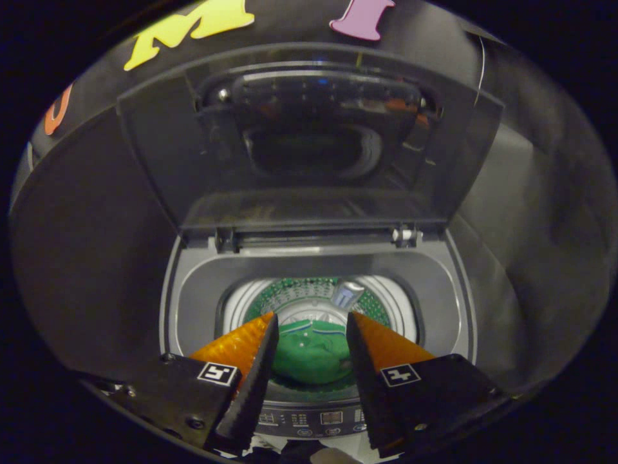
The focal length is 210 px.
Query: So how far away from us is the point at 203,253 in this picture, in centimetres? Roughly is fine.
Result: around 22 centimetres
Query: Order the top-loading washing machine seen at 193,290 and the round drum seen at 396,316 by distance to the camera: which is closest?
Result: the top-loading washing machine
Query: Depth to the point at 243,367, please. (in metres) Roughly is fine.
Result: around 0.08 metres
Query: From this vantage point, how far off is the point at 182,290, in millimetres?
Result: around 188 millimetres
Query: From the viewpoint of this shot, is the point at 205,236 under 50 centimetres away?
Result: yes
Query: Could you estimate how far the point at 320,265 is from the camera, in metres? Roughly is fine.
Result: around 0.24 metres
